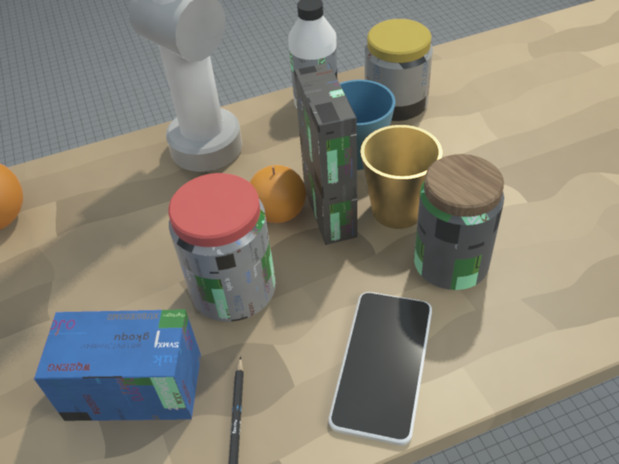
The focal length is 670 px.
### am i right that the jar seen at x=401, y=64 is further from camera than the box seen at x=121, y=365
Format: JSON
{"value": true}

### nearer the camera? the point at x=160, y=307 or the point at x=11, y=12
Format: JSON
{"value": "point at x=160, y=307"}

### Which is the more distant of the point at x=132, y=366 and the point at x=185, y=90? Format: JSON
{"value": "point at x=185, y=90"}

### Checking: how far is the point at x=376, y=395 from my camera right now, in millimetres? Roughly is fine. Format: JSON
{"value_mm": 580}

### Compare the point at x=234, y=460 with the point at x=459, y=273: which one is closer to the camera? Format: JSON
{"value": "point at x=234, y=460"}

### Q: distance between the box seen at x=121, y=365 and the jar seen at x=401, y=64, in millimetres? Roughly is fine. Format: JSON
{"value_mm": 461}

